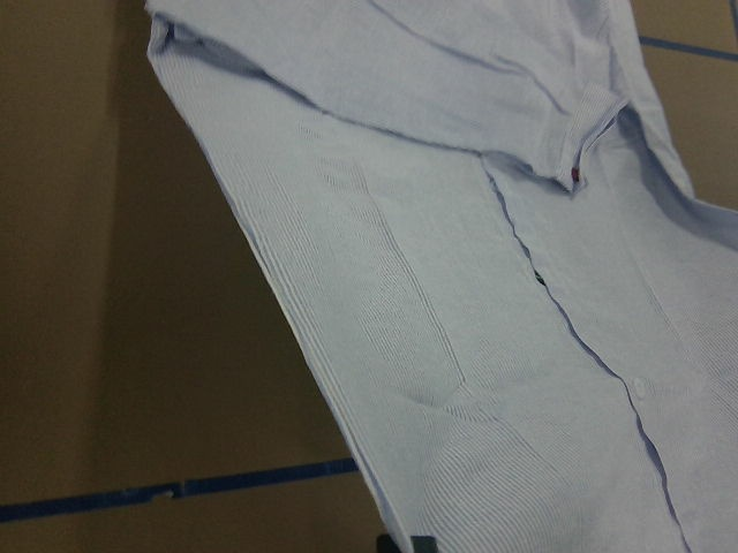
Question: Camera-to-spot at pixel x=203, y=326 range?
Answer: 14.1 inches

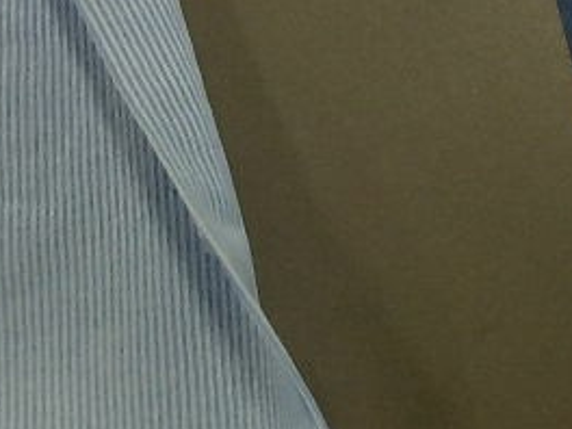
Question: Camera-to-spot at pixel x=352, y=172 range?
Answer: 11.0 inches

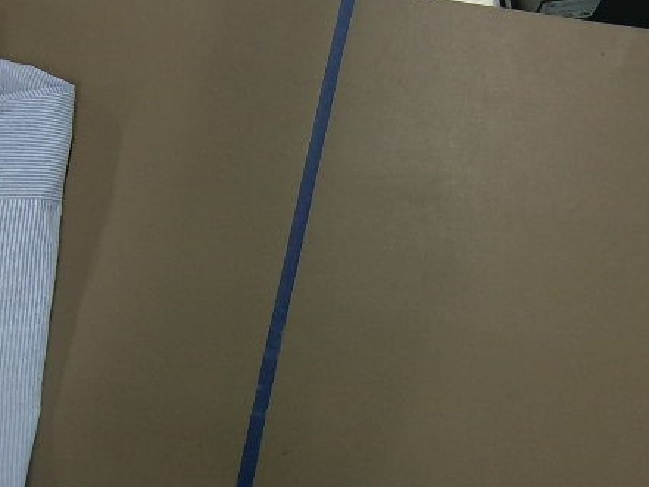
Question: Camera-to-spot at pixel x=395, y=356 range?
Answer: 17.6 inches

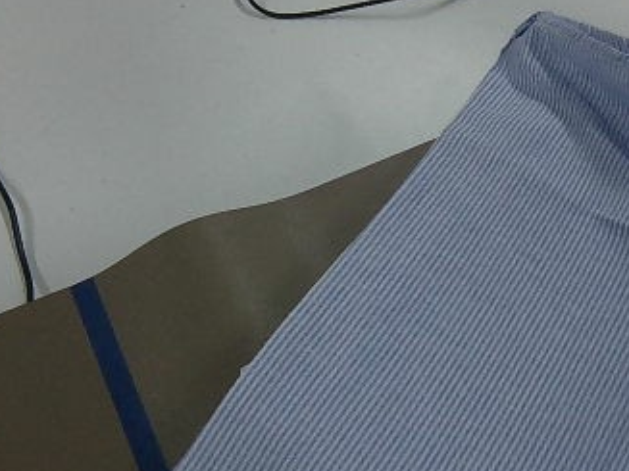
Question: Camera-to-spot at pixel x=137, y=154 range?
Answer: 22.1 inches

